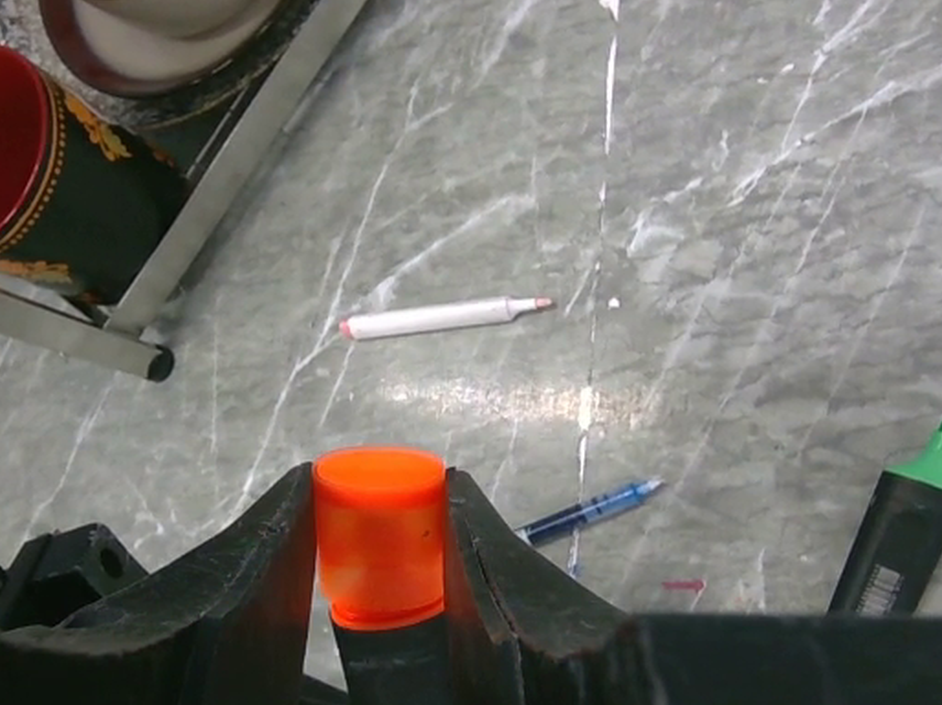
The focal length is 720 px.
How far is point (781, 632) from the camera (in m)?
0.033
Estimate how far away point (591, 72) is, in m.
0.362
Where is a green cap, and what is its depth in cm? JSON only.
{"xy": [930, 469], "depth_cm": 26.7}
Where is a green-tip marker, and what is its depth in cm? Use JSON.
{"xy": [917, 502], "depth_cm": 26.6}
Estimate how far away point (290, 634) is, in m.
0.103
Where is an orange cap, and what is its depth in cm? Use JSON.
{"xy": [380, 498], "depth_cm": 13.4}
